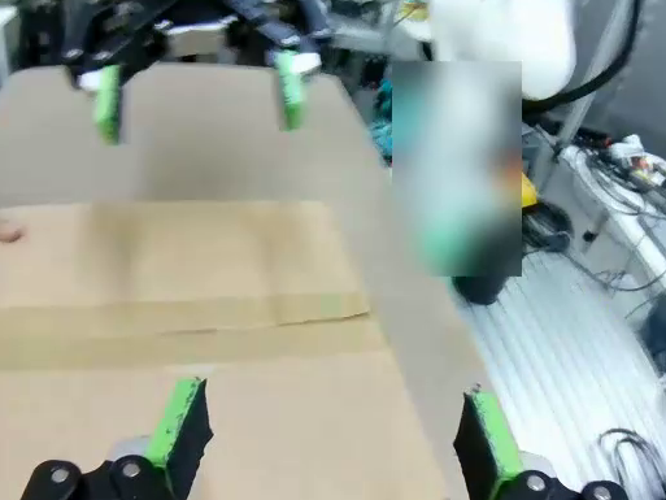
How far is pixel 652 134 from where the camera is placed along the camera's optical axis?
2.209 m

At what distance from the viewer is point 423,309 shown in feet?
1.516

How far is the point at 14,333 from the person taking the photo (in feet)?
0.757

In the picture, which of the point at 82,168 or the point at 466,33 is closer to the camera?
the point at 82,168

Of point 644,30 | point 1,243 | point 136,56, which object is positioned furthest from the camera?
point 644,30

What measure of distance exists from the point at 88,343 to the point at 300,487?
14.3 centimetres

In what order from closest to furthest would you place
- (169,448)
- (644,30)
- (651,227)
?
(169,448) < (651,227) < (644,30)

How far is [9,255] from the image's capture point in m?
0.269

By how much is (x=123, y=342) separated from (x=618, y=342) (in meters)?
0.780

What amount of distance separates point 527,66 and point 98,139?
1.875 feet

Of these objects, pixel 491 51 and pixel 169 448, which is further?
pixel 491 51

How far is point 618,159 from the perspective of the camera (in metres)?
0.963

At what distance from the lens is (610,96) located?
243.5cm

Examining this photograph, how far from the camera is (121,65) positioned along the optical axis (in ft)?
0.732

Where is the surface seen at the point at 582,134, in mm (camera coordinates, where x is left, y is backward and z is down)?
(-588, -984, -277)

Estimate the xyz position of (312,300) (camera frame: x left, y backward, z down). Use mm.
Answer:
(13, -300, 32)

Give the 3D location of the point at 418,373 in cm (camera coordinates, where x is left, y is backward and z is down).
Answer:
(-7.7, -40.4, 10.8)

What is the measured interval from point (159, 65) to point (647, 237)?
956mm

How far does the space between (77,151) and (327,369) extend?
45.7 centimetres

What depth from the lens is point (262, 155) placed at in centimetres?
59.5

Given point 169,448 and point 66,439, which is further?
point 66,439

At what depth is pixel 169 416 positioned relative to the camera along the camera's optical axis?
0.372 feet

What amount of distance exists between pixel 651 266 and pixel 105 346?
852 mm
